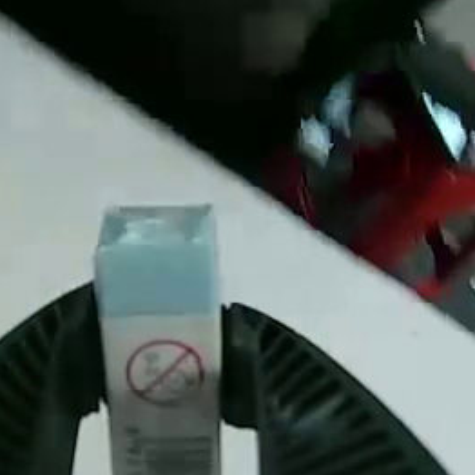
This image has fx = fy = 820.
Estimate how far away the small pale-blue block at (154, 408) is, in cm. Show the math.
True span ≈ 1.8 cm
Edges: (108, 411), (220, 404)
Span in pixels = √((220 - 108)² + (411 - 404)²) = 112 px
Distance = focal length · true span / span in pixels = 820 · 1.8 / 112 = 13.2 cm
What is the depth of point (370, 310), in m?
0.532
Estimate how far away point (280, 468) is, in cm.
9.4
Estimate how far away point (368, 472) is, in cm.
9.2
